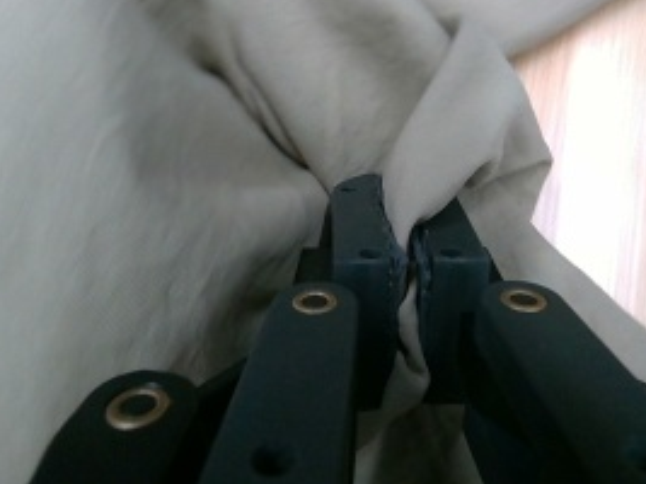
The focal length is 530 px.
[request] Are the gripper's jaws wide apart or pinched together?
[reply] Pinched together
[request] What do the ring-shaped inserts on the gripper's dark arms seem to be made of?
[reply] Brass-coloured metal
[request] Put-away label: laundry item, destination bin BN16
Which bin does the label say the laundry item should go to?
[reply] BN16
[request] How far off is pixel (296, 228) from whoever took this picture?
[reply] Approx. 11.7 cm
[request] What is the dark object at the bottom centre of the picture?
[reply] It is a black two-fingered gripper.
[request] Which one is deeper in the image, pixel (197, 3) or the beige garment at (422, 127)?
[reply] Pixel (197, 3)
